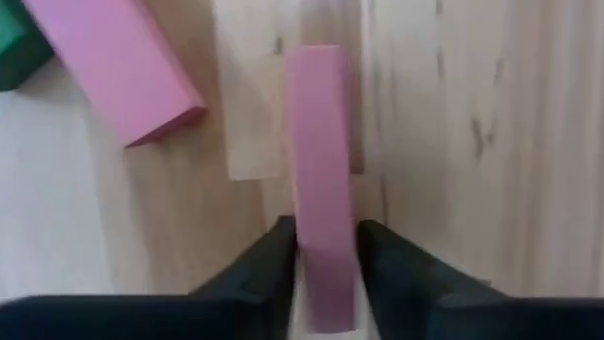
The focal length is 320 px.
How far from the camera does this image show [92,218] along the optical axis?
9.8cm

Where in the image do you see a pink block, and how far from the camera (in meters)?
[320,183], 0.077 meters

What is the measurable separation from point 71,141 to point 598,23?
6.01 inches

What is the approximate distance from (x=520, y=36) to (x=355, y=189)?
6.3cm

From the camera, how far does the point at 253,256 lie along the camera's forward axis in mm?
74

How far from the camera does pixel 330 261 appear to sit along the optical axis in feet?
0.264

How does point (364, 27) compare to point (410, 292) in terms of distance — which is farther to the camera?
point (364, 27)

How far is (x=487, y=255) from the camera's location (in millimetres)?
102

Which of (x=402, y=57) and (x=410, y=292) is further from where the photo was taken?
(x=402, y=57)

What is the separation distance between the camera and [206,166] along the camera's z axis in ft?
0.313

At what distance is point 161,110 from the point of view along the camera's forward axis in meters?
0.078

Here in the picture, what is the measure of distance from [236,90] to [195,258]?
53 mm

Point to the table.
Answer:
[481, 143]

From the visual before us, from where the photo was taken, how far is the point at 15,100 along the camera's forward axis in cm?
9.1

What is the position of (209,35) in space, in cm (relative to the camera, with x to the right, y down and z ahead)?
(-2.5, -3.7, 8.9)

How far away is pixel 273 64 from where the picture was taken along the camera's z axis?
0.090m

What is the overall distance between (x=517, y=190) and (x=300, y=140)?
0.234ft

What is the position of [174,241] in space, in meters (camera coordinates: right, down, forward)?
(-0.039, 0.022, 0.099)
